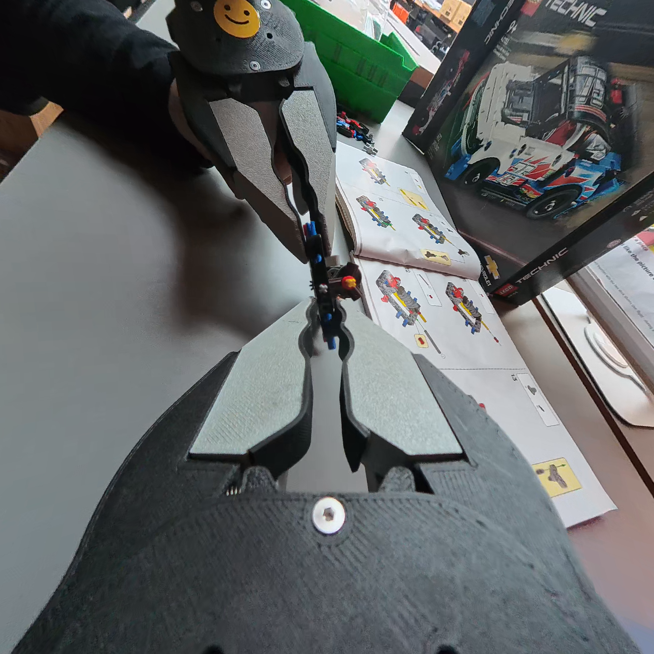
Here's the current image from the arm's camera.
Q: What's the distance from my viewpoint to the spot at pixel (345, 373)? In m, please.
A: 0.089 m
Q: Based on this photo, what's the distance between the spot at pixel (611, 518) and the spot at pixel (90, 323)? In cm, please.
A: 43.5 cm
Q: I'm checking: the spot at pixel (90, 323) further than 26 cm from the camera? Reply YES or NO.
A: NO
